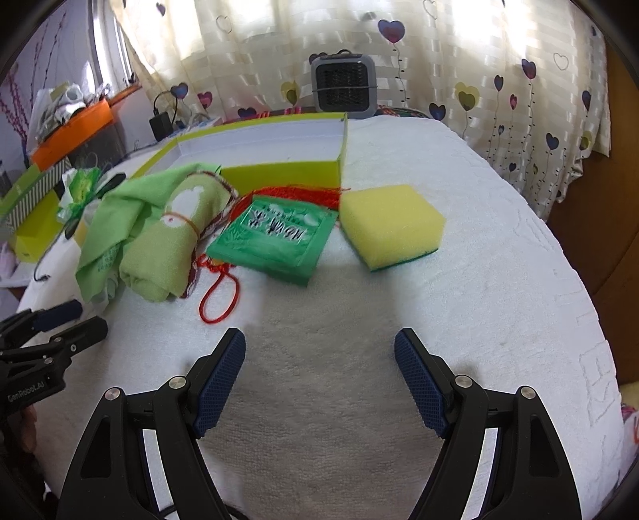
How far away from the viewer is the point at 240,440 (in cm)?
9.1

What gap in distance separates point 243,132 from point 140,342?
0.302 metres

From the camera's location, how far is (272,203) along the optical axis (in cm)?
18.1

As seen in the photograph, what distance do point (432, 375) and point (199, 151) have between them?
0.410 metres

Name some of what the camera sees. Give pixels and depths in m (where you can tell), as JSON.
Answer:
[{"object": "green packet", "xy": [276, 236], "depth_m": 0.166}, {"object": "red cord", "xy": [219, 300]}]

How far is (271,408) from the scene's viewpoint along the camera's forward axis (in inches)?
4.02

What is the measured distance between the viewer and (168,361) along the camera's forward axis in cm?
12.0

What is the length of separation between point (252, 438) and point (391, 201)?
0.153m

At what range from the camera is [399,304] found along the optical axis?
13.3 centimetres

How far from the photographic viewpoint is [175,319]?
140 mm

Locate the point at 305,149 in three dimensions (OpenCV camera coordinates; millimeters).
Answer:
(-14, -141, 270)

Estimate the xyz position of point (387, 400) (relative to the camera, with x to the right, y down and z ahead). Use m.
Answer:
(0.033, 0.062, 0.100)

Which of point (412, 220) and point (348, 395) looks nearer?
point (348, 395)

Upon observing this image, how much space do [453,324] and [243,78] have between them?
0.614 m

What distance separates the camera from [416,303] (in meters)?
0.133

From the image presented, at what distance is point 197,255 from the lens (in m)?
0.176

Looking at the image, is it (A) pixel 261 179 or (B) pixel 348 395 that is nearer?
(B) pixel 348 395

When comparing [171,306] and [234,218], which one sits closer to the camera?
[171,306]
